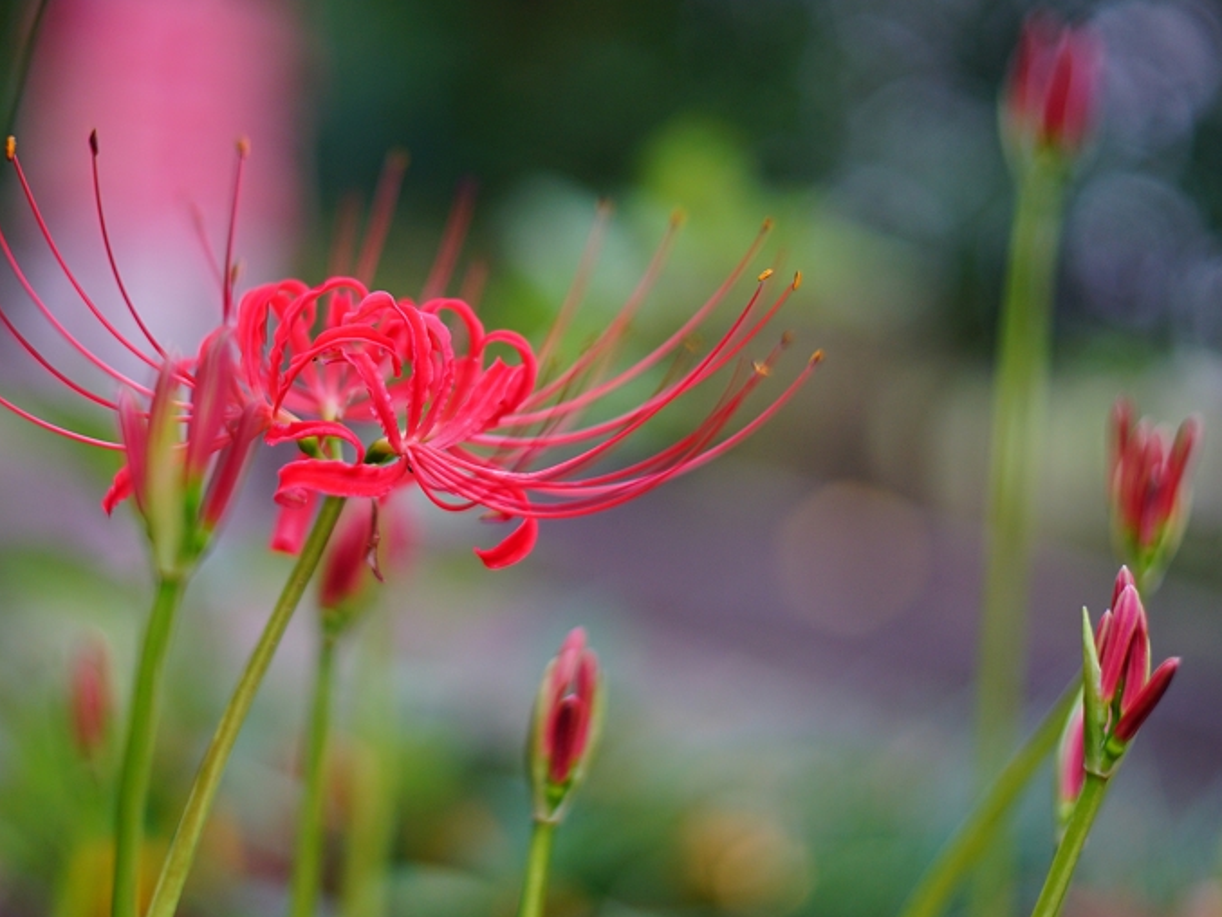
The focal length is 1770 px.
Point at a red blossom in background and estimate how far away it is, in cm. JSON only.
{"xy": [1148, 486], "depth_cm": 42.0}
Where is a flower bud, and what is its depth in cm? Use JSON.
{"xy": [1118, 677], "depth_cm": 34.1}
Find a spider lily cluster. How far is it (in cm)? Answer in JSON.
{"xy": [385, 401], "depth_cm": 34.5}
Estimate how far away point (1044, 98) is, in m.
0.563
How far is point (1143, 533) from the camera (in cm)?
42.0
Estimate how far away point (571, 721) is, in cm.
38.3
